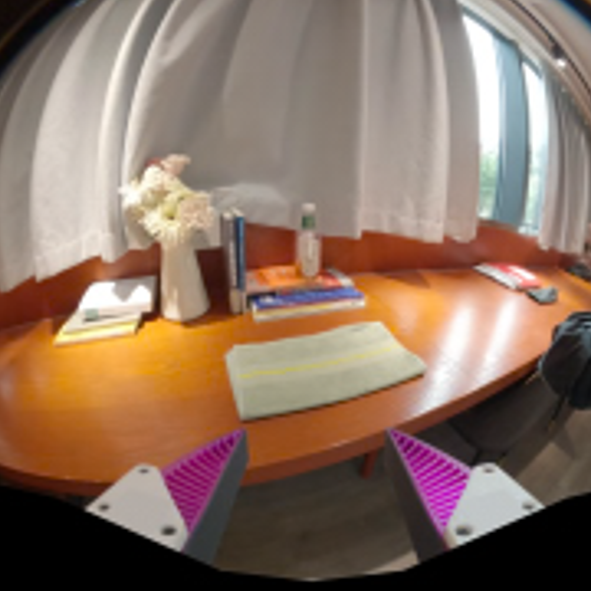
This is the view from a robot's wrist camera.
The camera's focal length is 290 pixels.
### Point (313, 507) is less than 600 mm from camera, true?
no

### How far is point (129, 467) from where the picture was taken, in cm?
About 30.1 cm from the camera.

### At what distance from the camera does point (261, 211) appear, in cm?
Around 79.5 cm.

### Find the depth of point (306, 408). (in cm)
Estimated at 42.5 cm.

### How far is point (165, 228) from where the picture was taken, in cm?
About 53.2 cm.

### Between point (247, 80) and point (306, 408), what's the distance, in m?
Roughly 0.808 m in a straight line.

